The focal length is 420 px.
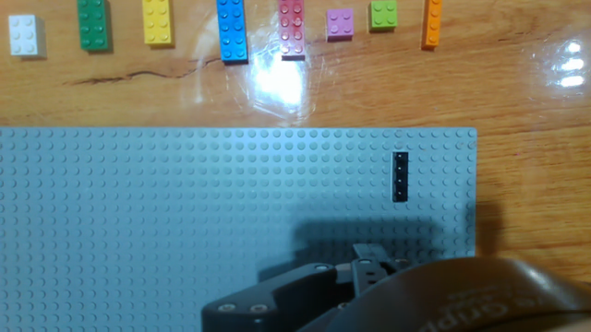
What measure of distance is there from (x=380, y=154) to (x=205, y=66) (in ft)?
0.420

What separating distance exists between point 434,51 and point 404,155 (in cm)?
7.3

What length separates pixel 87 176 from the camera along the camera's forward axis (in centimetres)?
27.1

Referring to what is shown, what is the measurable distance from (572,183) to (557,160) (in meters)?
0.019

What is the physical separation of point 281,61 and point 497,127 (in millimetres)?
150

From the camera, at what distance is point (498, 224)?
0.931 feet

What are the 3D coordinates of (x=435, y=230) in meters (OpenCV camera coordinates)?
(0.089, 0.041, 0.278)

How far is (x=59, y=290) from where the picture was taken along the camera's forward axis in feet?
0.897

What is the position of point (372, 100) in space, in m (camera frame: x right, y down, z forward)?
(0.047, -0.044, 0.276)

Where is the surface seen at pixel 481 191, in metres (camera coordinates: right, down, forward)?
(0.121, 0.016, 0.282)

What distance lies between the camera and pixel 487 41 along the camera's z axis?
0.907 ft

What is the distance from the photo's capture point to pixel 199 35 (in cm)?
27.0

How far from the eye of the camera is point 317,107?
0.901 ft

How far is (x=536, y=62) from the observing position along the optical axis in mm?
279

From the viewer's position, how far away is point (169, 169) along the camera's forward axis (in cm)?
27.1

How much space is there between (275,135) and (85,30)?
132 millimetres

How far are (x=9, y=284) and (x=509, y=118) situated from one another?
1.129 ft

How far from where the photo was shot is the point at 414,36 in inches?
10.80
